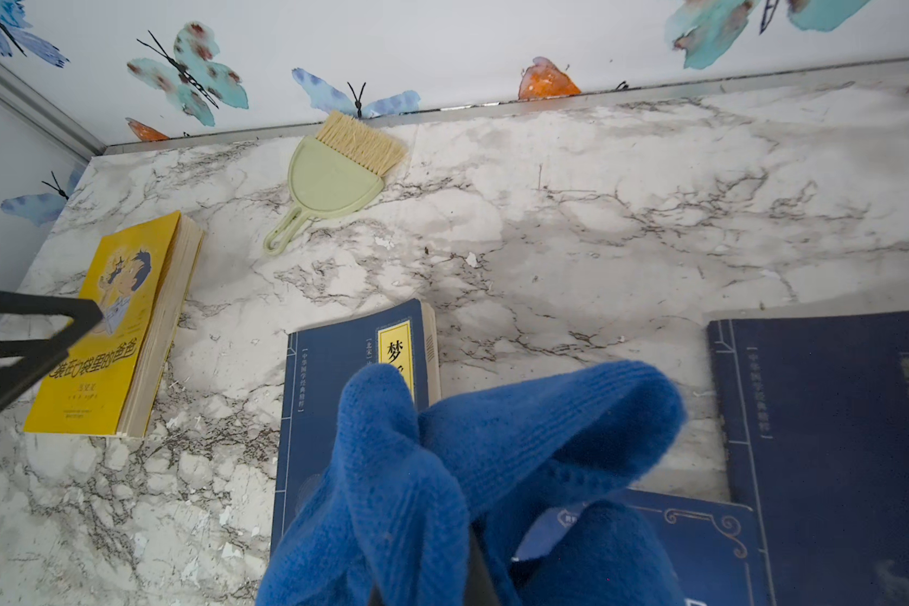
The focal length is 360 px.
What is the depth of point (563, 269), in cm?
27.5
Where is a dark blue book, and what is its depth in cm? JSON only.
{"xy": [394, 335], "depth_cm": 27.1}
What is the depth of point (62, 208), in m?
0.564
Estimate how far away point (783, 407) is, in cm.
20.1
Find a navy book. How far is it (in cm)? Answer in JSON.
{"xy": [827, 383], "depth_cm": 19.7}
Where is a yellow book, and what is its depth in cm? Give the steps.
Pixel: (97, 391)
Edge pixels: (83, 434), (145, 223)
Size in the image = √((145 − 83)² + (434 − 223)²) = 220 px
Real size ≈ 20.9 cm
Distance from the camera = focal length × real size ÷ size in the image = 360 × 20.9 ÷ 220 = 34.2 cm
